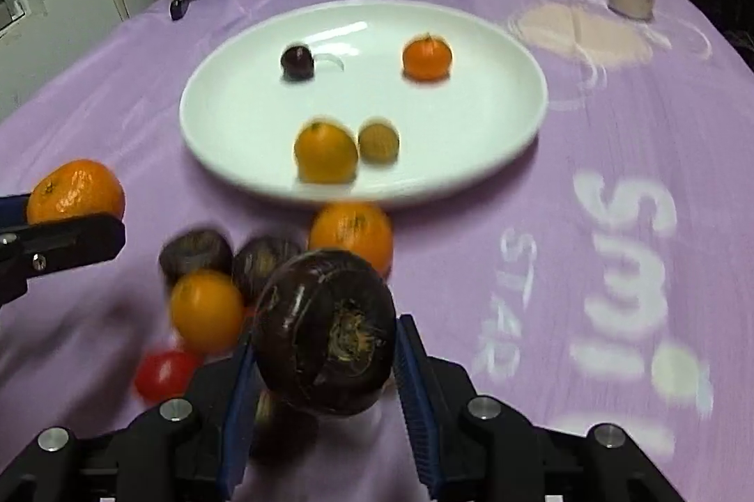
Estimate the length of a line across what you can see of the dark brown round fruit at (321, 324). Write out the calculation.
Real size ≈ 4.3 cm
Edge pixels: (314, 414), (328, 249)
Size in the image = √((328 - 314)² + (414 - 249)²) = 166 px
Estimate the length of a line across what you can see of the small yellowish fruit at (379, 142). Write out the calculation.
Real size ≈ 2.7 cm
Edge pixels: (379, 120), (379, 166)
Size in the image = 166 - 120 = 46 px
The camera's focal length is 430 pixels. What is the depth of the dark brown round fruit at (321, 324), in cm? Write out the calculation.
Depth = focal length × real size / size in the image = 430 × 4.3 / 166 = 11.1 cm
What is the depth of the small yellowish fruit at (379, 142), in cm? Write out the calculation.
Depth = focal length × real size / size in the image = 430 × 2.7 / 46 = 25.2 cm
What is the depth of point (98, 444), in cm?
6.7
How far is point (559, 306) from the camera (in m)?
0.184
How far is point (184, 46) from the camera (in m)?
0.449
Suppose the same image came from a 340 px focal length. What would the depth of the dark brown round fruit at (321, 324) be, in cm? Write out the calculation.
Depth = focal length × real size / size in the image = 340 × 4.3 / 166 = 8.8 cm
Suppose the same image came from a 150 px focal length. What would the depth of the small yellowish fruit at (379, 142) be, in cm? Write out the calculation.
Depth = focal length × real size / size in the image = 150 × 2.7 / 46 = 8.8 cm
